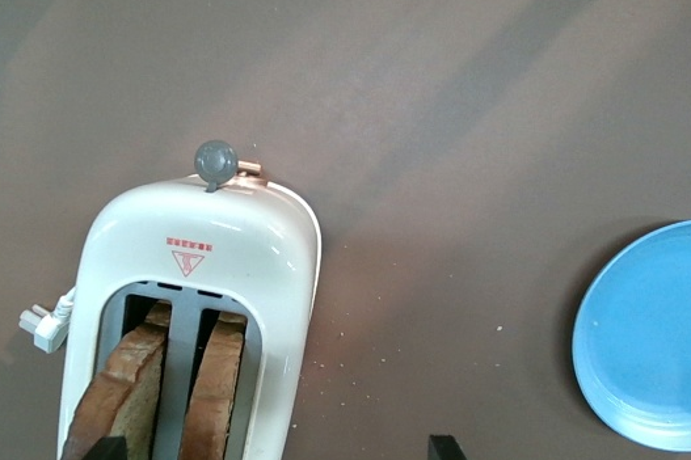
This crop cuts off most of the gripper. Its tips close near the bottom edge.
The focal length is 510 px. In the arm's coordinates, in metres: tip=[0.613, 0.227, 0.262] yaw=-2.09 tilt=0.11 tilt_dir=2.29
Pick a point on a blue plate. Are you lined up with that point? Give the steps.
Blue plate: at (651, 333)
Where the gripper would land: (301, 325)
Error right in the image ~ 0.289 m
Error up in the image ~ -0.064 m
Image right, in the arm's axes = (cos(yaw), sin(yaw)) = (cos(-2.09), sin(-2.09)) = (-0.496, -0.868)
Image up, in the arm's axes = (-sin(yaw), cos(yaw)) = (0.868, -0.496)
Move = error right * image right + error up * image up = 0.289 * (-0.496, -0.868) + (-0.064) * (0.868, -0.496) = (-0.199, -0.219) m
Goal = tip + move = (0.613, 0.227) + (-0.199, -0.219) = (0.414, 0.008) m
Length of the move = sqrt((-0.199)**2 + (-0.219)**2) = 0.296 m
Lined up (within 0.02 m)? 0.296 >= 0.02, so no
